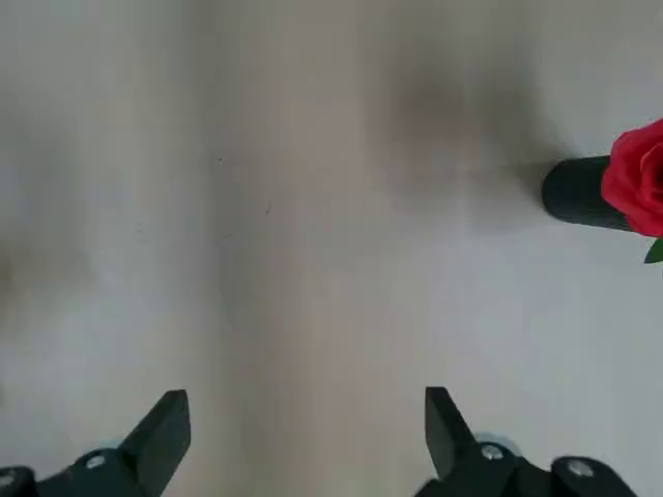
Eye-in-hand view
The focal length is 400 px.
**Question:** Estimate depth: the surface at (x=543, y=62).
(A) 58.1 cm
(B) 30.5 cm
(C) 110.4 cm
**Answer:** A

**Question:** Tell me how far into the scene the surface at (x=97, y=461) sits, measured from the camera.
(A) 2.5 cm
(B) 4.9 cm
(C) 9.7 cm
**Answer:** C

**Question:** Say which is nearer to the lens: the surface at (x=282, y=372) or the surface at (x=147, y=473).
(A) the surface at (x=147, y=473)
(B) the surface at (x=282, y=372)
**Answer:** A

